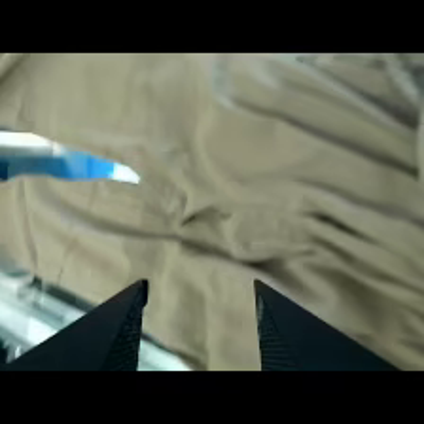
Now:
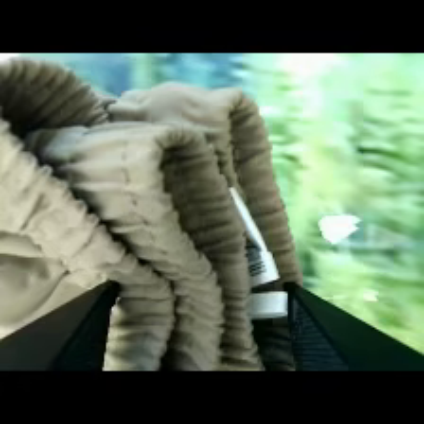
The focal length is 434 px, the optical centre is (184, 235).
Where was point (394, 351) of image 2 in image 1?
on the gripper
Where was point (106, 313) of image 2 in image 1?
on the gripper
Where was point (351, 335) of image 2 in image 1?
on the gripper
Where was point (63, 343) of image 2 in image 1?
on the gripper
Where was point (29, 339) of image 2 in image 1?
on the gripper
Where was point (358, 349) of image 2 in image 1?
on the gripper
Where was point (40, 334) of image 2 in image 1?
on the gripper
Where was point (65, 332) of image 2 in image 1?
on the gripper
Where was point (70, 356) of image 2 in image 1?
on the gripper
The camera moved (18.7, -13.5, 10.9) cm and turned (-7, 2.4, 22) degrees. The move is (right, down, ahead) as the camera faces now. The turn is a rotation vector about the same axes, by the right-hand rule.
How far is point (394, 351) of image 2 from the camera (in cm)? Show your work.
In image 1: it moves with the camera, so can't triangulate
Depth by eye ≈ 11.0 cm
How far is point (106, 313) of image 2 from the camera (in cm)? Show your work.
In image 1: it moves with the camera, so can't triangulate
Depth by eye ≈ 15.3 cm
